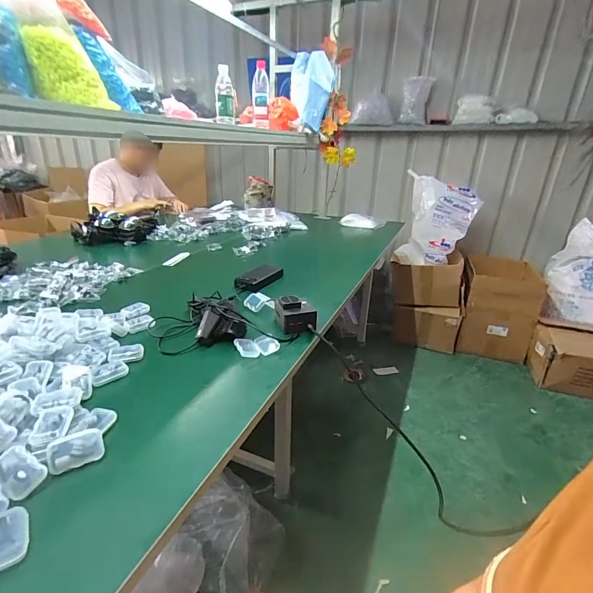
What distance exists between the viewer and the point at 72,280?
0.860 m

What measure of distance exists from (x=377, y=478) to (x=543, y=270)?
1.601m

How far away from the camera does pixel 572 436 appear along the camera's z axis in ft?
4.585

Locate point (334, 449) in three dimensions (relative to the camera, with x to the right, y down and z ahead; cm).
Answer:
(14.7, 59.0, 134.6)

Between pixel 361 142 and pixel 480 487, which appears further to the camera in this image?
pixel 361 142

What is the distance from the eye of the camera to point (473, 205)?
1928mm

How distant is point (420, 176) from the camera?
1983 mm

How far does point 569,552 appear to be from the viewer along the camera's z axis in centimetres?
19.9

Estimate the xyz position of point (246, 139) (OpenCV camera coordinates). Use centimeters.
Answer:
(-16.3, -50.8, 112.9)

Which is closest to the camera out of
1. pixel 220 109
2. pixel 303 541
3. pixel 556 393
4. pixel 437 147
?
pixel 303 541

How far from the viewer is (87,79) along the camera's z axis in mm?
681

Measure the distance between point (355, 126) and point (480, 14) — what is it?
0.746m

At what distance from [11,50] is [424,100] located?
72.20 inches

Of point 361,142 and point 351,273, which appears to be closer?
point 351,273

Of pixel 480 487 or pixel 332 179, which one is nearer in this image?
pixel 480 487

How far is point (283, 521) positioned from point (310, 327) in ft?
2.357

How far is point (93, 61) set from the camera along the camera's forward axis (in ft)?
2.365

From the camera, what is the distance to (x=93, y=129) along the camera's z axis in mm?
671

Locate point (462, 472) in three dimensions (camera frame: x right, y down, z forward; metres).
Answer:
(0.597, 0.634, 1.252)

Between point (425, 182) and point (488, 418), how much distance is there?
1265 millimetres

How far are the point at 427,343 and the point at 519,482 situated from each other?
84.9cm

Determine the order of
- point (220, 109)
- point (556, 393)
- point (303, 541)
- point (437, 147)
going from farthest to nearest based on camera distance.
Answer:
point (437, 147) > point (556, 393) > point (220, 109) > point (303, 541)

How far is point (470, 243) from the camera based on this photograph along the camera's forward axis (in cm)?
202.0
